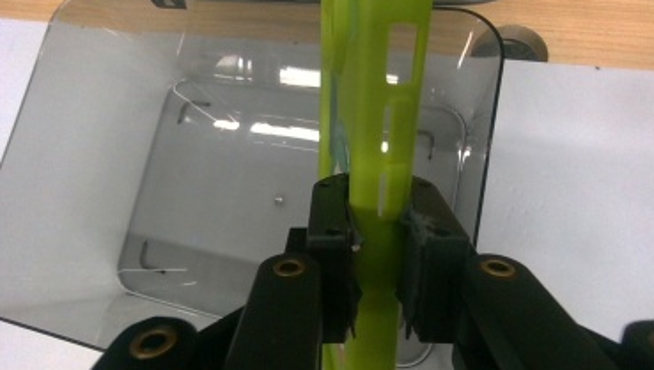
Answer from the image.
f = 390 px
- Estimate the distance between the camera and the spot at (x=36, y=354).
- 28 cm
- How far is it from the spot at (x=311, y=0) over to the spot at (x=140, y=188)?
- 19 cm
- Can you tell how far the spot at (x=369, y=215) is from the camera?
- 8 cm
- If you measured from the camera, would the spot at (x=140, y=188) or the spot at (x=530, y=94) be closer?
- the spot at (x=530, y=94)
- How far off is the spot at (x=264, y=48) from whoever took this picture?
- 29 cm
